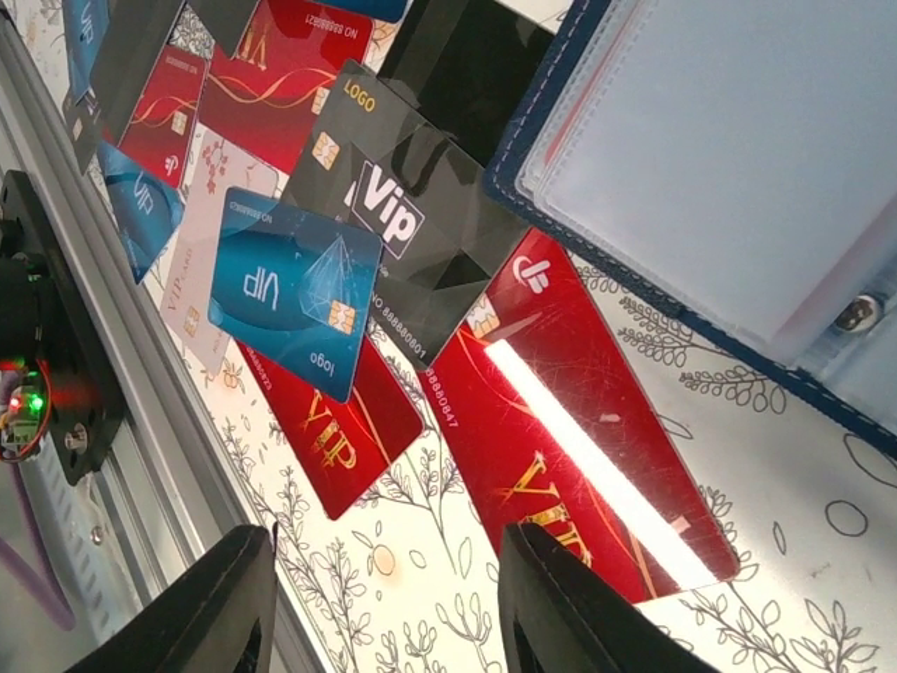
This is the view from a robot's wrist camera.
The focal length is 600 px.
If a function returns true when its first argument is farther from the camera, does `check(the blue card at (x=295, y=260), the red card at (x=571, y=466))` return true? yes
If this photo were converted to a disparity image with closer points shown lighter, which would be lighter, the red card at (x=571, y=466) or the blue card at (x=295, y=260)? the red card
If the image is turned a quarter turn clockwise, does the red card at (x=571, y=466) end up higher or lower than the black VIP card at (x=386, y=175)? lower
Which side of the photo, bottom or top, should a crop start from so that the red card at (x=571, y=466) disappears before the black VIP card at (x=386, y=175)? bottom
